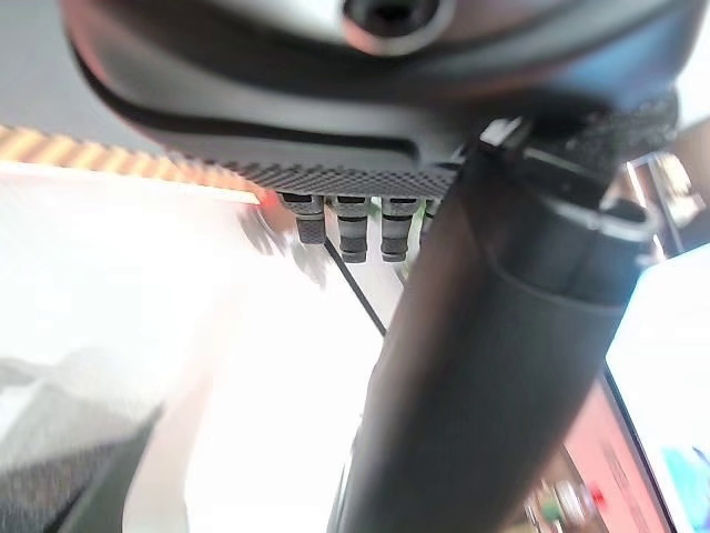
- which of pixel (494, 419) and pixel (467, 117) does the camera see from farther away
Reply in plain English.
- Measured from the camera, the farther of pixel (494, 419) and pixel (467, 117) is pixel (494, 419).
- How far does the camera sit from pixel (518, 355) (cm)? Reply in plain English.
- The distance from the camera to pixel (518, 355) is 7.5 cm.
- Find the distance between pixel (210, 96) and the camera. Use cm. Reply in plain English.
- The depth of pixel (210, 96) is 6.3 cm.
